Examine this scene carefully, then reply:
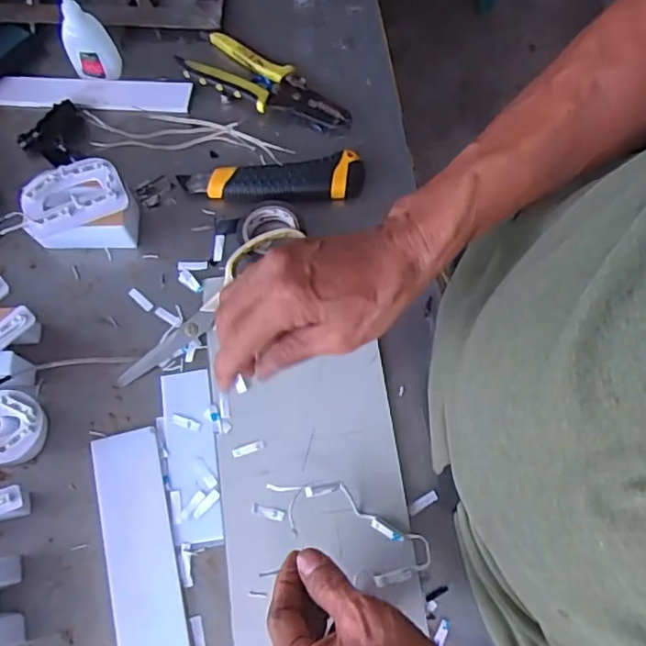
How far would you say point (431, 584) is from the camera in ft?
1.474

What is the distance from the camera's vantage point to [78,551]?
0.464 metres

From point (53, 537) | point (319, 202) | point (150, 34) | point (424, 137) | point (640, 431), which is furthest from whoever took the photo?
point (424, 137)

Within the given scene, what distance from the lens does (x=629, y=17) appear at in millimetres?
340

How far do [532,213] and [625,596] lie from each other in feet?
0.710

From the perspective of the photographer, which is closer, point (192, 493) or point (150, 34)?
point (192, 493)

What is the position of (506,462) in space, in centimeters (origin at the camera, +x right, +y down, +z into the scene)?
(8.7, 6.6, 29.2)

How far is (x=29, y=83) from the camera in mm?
582

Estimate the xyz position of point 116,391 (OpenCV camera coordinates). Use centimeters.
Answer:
(-16.9, 5.6, 49.9)

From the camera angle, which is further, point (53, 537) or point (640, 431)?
point (53, 537)

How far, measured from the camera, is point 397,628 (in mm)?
340

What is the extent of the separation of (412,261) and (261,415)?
0.200 meters

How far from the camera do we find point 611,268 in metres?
0.256

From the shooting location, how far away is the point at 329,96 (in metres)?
0.574

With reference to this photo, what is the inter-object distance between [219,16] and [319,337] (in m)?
0.396

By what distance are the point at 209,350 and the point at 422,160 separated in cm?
106.6

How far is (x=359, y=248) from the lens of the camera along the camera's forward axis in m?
0.359

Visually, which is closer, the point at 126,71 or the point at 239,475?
the point at 239,475

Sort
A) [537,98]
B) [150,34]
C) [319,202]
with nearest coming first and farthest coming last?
[537,98] < [319,202] < [150,34]

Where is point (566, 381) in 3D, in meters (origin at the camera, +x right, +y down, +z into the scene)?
(0.103, 0.025, 0.259)

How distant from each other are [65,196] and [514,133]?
36.1 cm

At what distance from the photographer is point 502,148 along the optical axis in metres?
0.348

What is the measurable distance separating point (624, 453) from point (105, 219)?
1.374 ft
